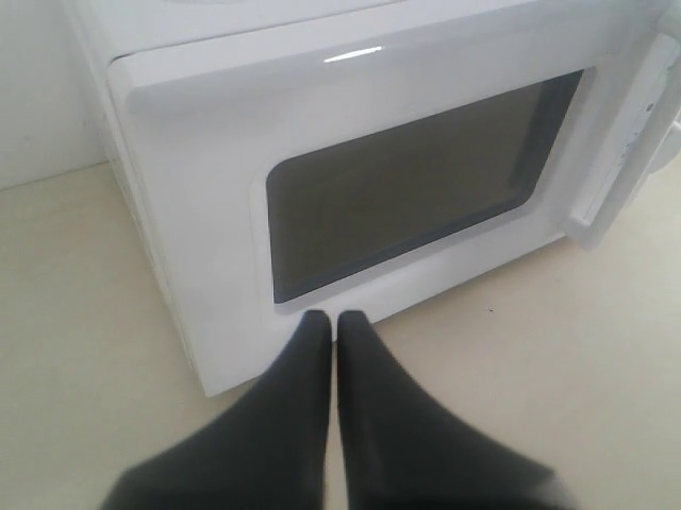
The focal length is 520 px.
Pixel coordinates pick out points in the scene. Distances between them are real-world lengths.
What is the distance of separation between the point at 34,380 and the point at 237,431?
1.328ft

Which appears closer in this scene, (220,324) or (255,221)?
(255,221)

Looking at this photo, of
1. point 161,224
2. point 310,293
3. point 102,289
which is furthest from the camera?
point 102,289

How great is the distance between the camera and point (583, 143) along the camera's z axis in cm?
35.5

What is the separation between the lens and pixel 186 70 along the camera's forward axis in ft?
0.667

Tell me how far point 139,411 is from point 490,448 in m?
0.373

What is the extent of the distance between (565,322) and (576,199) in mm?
111

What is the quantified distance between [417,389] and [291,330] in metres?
0.284

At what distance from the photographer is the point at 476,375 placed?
40.7cm

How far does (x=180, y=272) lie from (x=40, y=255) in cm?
29.2

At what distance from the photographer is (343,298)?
368 millimetres

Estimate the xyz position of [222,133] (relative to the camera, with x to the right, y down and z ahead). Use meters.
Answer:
(-0.049, -0.041, 0.221)

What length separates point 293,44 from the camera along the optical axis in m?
0.218

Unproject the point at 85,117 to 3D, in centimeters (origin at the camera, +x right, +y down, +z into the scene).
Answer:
(-25.6, -11.6, 53.5)

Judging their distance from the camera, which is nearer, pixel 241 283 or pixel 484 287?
pixel 241 283

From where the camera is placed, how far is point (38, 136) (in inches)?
20.63

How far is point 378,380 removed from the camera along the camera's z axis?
82mm

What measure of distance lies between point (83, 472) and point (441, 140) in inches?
12.37

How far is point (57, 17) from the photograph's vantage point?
458mm

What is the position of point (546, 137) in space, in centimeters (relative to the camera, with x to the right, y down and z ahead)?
(13.2, -6.0, 33.5)

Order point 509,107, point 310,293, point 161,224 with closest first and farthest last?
point 161,224
point 509,107
point 310,293

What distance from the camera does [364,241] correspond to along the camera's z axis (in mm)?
335

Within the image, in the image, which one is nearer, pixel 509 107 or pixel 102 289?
pixel 509 107
